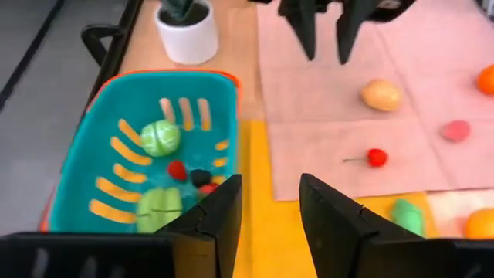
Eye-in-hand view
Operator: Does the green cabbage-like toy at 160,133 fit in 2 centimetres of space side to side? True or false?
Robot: false
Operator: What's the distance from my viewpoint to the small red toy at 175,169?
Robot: I'd estimate 0.318 metres.
